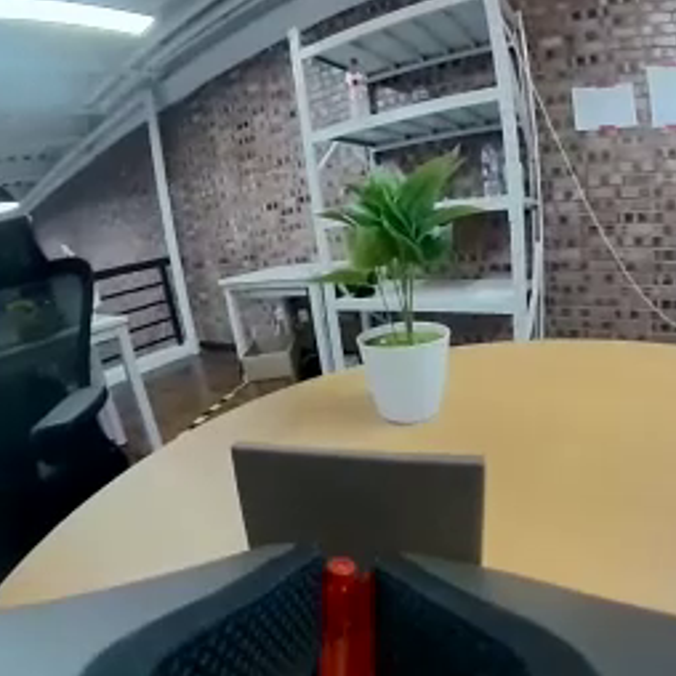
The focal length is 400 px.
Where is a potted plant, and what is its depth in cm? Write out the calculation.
Location: (397, 219)
Endpoints: (400, 174), (400, 421)
Apparent size = 421 − 174 = 247 px
True size ≈ 26.8 cm
Distance from the camera = focal length × true size / apparent size = 400 × 26.8 / 247 = 43.4 cm
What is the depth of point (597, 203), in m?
1.706
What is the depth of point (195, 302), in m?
3.633
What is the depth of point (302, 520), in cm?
12.6
